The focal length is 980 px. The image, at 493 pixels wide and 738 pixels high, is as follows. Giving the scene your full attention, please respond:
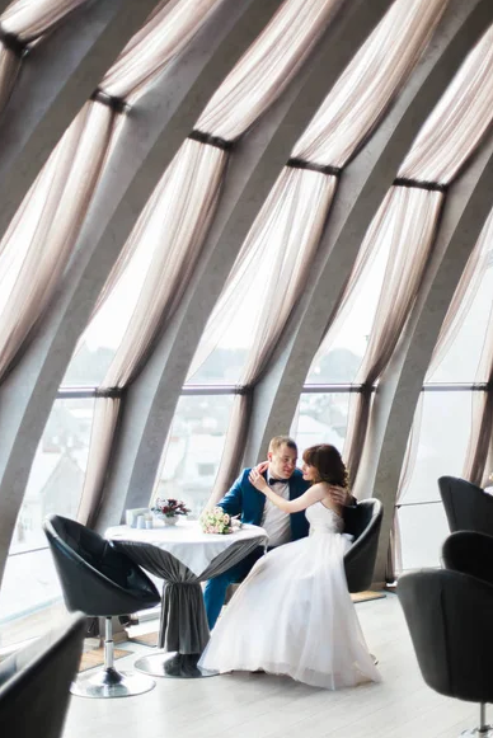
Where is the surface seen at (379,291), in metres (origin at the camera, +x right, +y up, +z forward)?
(1.23, 0.72, 9.15)

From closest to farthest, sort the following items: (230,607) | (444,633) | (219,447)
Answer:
(444,633)
(230,607)
(219,447)

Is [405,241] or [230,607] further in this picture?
[405,241]

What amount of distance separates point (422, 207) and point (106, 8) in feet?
15.2

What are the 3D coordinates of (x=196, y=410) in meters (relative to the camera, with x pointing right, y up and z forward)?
(-0.41, -0.35, 8.13)

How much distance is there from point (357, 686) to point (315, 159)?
4.07 m

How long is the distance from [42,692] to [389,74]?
5.71 meters

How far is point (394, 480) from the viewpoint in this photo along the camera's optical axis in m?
9.47

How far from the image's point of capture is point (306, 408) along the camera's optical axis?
912cm

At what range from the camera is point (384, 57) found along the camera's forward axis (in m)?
7.35

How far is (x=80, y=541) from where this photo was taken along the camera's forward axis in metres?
6.44

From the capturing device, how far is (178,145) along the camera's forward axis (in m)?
6.15

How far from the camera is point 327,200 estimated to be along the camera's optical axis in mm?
8204

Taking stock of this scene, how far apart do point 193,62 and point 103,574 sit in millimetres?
3183

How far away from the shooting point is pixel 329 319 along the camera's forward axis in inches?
344

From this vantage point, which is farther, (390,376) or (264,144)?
(390,376)

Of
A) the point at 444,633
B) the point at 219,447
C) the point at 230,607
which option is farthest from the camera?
the point at 219,447

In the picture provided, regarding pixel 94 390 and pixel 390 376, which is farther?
pixel 390 376

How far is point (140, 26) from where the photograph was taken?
5196 mm

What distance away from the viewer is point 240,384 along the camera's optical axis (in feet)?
27.4

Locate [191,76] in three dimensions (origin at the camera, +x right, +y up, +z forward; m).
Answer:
(-0.33, 1.76, 5.92)

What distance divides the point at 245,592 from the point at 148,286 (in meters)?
2.25

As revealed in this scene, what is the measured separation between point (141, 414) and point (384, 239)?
121 inches
